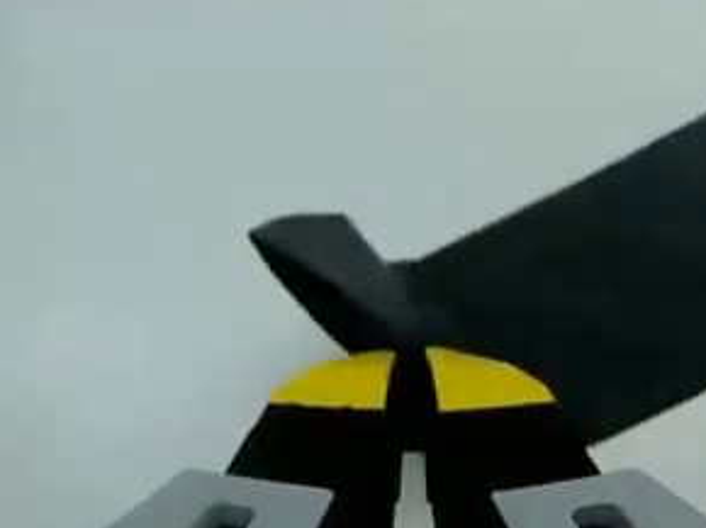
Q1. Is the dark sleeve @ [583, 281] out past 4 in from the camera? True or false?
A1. True

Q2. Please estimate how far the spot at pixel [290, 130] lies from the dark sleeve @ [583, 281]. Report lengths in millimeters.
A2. About 175 mm

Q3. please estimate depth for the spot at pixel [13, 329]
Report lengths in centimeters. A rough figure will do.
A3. About 23 cm

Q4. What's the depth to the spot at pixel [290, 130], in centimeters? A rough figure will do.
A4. About 28 cm

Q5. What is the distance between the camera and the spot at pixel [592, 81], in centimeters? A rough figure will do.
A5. About 27 cm

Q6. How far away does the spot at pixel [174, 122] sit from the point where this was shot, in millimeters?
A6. About 301 mm

